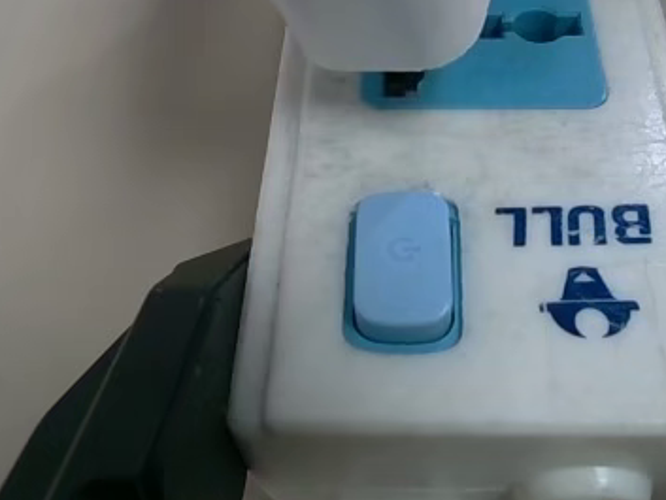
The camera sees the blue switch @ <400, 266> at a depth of 82 mm.
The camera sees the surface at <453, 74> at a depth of 100 mm.
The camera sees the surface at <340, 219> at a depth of 90 mm.
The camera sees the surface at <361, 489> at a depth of 88 mm.
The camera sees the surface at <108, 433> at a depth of 66 mm.
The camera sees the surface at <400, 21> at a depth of 81 mm.
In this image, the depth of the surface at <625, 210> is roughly 86 mm.
